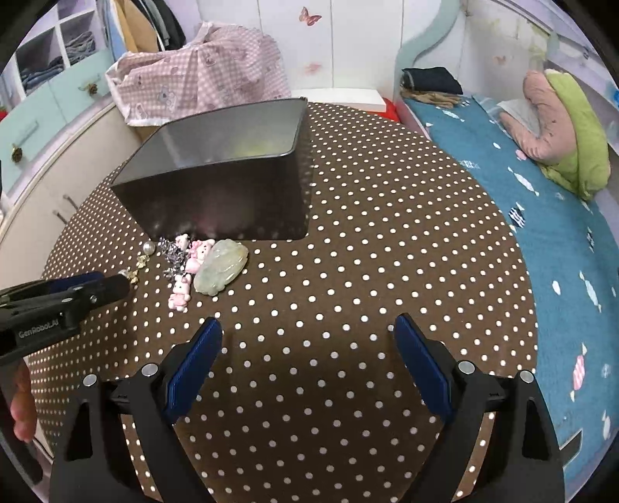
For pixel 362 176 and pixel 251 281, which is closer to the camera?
pixel 251 281

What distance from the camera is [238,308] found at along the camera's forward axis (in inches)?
5.64

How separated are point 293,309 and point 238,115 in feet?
0.488

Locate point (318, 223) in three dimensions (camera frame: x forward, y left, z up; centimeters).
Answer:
(17.5, -0.9, 2.5)

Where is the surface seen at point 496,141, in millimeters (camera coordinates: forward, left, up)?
(755, -897, 549)

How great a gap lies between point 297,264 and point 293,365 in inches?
2.58

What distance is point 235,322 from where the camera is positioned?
139mm

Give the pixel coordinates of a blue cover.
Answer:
(542, 193)

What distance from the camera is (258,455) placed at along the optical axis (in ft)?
0.305

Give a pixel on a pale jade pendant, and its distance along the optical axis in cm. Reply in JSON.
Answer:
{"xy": [220, 266], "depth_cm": 15.1}

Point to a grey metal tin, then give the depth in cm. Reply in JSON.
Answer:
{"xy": [231, 201], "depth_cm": 14.0}

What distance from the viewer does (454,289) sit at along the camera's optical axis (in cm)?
13.5

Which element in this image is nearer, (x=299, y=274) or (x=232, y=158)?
(x=232, y=158)

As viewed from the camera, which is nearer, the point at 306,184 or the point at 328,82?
the point at 306,184

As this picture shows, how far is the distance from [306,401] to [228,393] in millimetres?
44

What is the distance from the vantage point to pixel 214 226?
0.162 metres

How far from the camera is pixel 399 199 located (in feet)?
0.602

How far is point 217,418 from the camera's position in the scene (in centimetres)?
10.6

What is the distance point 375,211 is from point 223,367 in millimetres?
152

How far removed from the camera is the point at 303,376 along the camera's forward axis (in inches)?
4.64
